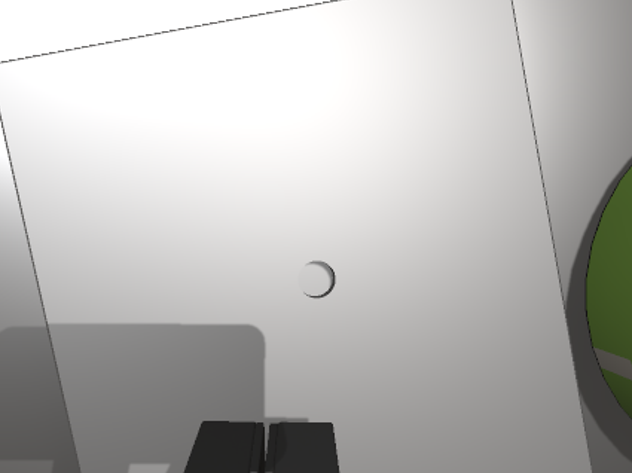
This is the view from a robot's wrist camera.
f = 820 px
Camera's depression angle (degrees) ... 85
